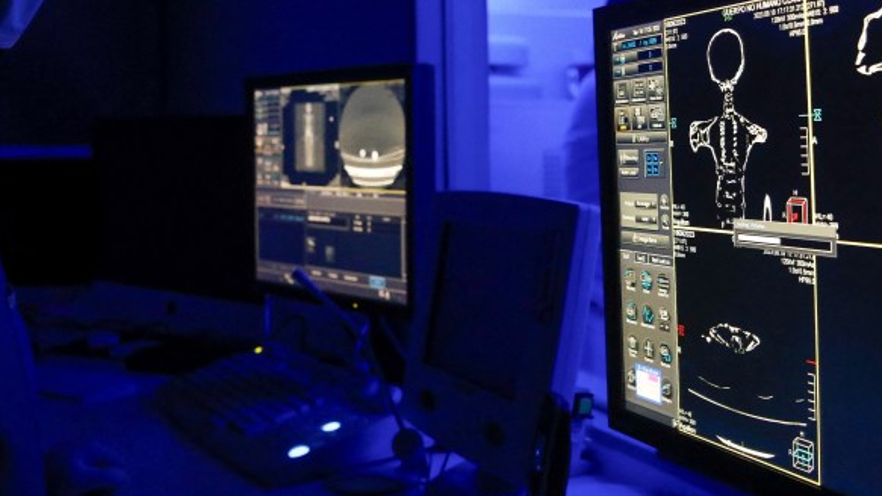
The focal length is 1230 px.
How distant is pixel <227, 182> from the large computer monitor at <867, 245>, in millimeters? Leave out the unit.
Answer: 1210
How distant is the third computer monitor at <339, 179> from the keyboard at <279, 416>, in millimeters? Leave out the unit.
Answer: 331
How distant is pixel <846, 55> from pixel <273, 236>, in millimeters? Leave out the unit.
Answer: 1072
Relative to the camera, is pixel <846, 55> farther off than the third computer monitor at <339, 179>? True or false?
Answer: false
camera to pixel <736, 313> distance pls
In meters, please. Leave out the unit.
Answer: 0.905
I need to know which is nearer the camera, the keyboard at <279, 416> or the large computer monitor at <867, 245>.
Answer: large computer monitor
